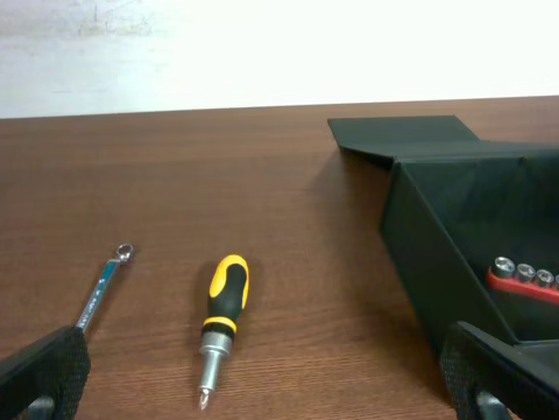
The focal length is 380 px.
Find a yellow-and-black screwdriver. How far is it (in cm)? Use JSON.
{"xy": [228, 286], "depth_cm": 28.8}
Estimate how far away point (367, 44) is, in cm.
56.0
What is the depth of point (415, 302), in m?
0.307
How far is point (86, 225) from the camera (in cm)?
38.1
